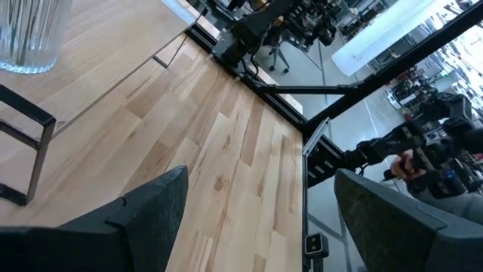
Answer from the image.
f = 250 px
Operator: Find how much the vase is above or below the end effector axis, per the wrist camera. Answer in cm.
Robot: 7.8 centimetres up
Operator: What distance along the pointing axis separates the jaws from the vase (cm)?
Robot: 11.7 centimetres
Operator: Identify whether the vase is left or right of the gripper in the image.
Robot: left
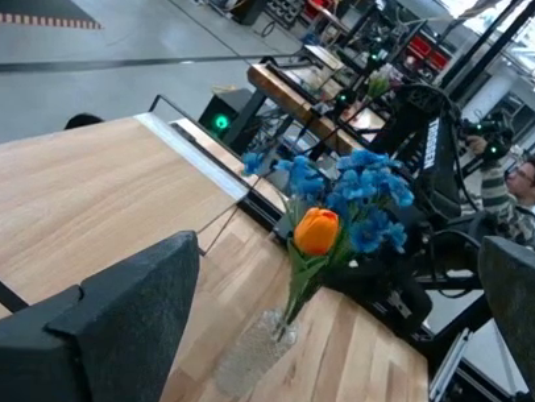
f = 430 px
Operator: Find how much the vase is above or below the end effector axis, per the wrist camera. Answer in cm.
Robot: 29.8 centimetres down
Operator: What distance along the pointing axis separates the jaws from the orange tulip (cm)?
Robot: 24.2 centimetres
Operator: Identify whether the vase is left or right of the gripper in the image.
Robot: left
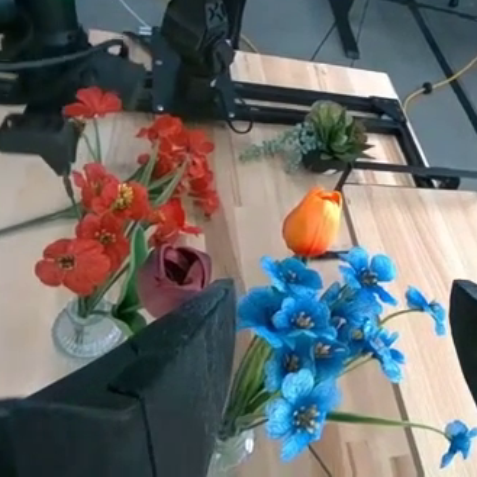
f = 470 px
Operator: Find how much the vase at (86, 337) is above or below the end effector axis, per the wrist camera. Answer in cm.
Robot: 18.0 centimetres down
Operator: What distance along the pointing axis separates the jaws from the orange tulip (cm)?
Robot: 16.7 centimetres
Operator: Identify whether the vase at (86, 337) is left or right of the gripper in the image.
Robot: left
